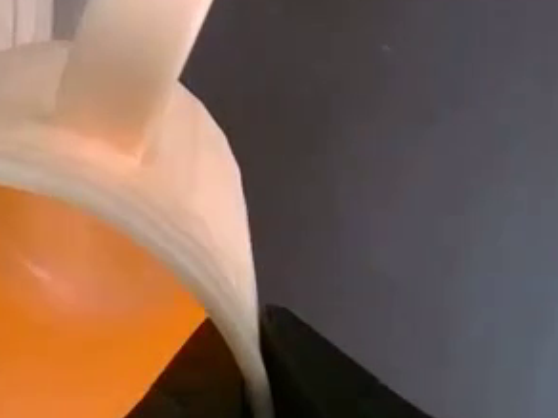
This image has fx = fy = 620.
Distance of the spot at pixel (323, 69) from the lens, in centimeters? Approximately 32.1 cm.
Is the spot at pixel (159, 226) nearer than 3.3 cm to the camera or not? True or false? False.
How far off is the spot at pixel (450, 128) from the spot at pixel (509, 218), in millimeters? About 60 mm apart.
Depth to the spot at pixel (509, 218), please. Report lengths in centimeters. I'd estimate 35.6 cm.
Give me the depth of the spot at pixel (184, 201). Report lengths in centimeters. It's 9.0 cm away.
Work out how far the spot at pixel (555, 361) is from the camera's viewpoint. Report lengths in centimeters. Estimated at 37.4 cm.
